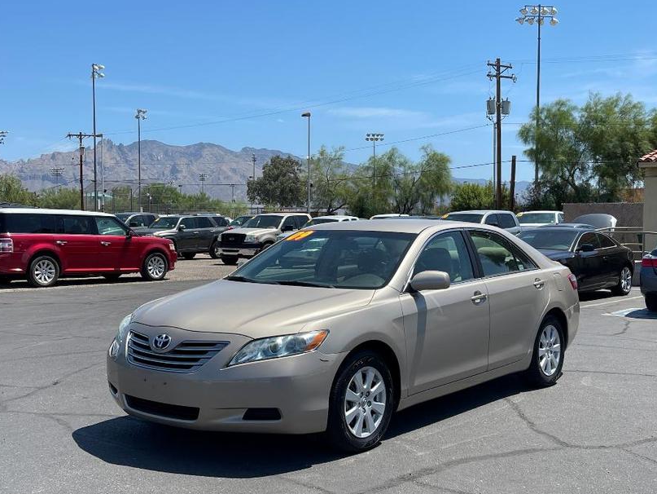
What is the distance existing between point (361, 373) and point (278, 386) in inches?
28.1

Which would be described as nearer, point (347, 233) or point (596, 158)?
point (347, 233)

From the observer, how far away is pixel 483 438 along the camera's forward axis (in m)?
5.89

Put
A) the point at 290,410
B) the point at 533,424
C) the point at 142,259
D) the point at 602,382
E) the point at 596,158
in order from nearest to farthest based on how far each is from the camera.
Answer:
the point at 290,410 → the point at 533,424 → the point at 602,382 → the point at 142,259 → the point at 596,158

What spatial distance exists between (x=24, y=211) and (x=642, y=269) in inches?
504

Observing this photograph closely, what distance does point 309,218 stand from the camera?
29373 millimetres

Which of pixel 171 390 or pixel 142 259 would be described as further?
pixel 142 259

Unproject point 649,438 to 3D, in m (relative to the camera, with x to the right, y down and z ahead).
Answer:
(2.35, 1.40, 5.92)

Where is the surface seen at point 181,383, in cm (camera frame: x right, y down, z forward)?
(-92, 85, 507)

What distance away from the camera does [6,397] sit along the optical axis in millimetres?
7133

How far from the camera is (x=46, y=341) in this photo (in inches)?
403

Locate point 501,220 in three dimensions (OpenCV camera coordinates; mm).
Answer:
(5348, -819, 25143)

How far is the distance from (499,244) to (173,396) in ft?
11.5

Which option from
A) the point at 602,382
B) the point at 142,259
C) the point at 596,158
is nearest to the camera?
the point at 602,382

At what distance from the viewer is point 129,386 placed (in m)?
5.39

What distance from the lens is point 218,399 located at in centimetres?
501

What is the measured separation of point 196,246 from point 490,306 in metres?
24.6

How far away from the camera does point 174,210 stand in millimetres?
78533

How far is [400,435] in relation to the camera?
5.99 m

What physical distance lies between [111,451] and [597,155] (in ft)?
180

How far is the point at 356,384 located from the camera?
17.9 feet

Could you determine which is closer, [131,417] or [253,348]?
[253,348]

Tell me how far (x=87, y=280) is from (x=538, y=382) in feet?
50.4
